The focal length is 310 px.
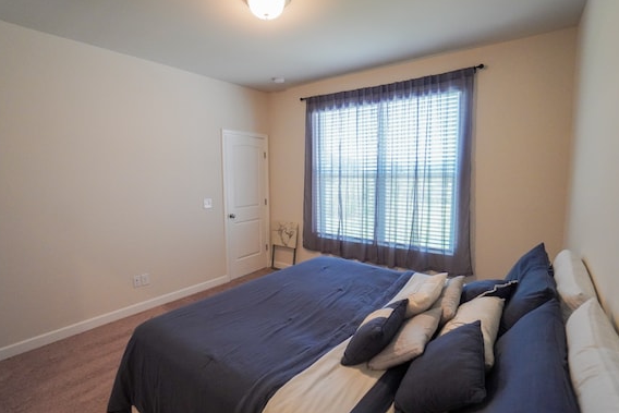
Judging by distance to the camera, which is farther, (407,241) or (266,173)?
(266,173)

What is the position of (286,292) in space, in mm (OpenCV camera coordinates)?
(-167, 607, 2146)

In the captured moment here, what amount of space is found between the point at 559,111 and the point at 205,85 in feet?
12.0

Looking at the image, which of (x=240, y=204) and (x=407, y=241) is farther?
(x=240, y=204)

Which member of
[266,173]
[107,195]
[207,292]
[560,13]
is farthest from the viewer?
[266,173]

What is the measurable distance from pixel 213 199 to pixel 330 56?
86.6 inches

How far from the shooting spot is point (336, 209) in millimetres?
4053

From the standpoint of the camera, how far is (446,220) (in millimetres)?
3257

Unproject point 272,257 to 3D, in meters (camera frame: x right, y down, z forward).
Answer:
(-0.58, 0.81, 4.81)

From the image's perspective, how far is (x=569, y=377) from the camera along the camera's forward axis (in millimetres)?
935

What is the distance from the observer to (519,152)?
2909mm

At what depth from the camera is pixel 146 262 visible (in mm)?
3308

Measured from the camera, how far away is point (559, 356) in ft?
3.19

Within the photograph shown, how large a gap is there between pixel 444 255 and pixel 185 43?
329 centimetres

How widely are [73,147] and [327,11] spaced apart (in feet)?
8.17

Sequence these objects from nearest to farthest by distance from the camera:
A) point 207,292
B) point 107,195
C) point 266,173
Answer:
point 107,195 < point 207,292 < point 266,173

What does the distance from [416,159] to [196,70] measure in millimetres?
2677

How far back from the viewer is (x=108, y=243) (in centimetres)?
300

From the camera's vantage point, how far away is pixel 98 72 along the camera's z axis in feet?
9.40

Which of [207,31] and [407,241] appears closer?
[207,31]

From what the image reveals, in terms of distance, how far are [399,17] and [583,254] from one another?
6.81 ft

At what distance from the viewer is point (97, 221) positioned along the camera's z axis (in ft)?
9.56

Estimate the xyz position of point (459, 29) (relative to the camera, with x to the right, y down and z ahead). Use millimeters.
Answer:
(1273, -1501, 2672)
